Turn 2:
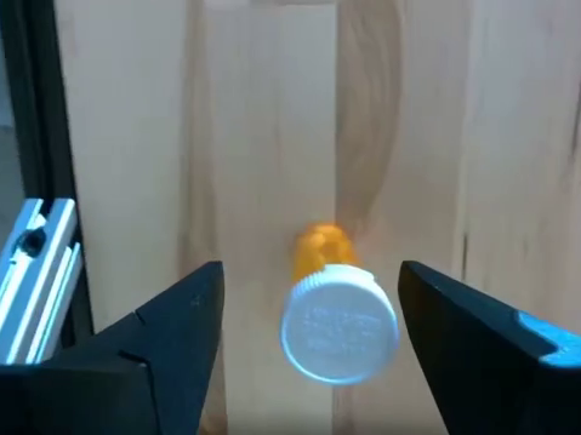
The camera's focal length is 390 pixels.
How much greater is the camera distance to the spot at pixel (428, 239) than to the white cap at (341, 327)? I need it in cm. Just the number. 5.6
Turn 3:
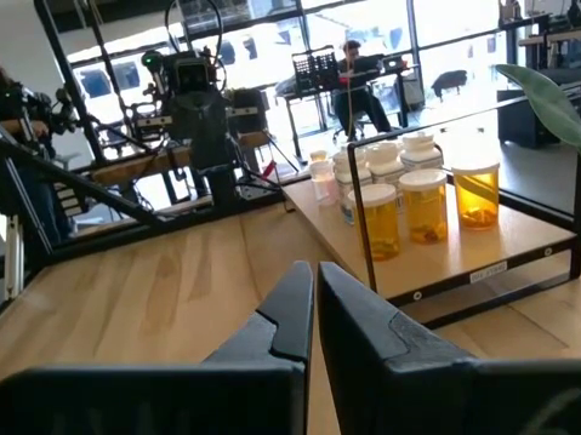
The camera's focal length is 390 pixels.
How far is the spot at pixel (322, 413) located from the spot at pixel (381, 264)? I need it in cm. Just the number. 14.4
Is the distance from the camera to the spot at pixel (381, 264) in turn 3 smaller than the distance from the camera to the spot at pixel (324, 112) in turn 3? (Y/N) Y
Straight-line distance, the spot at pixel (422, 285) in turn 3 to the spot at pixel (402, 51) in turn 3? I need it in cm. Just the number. 377.6
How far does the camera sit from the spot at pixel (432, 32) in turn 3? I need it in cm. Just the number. 360.1
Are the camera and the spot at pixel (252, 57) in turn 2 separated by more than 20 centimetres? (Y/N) N
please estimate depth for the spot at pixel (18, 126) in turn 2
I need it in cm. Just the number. 13.8
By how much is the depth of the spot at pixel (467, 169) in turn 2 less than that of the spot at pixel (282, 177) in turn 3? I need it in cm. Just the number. 63.2
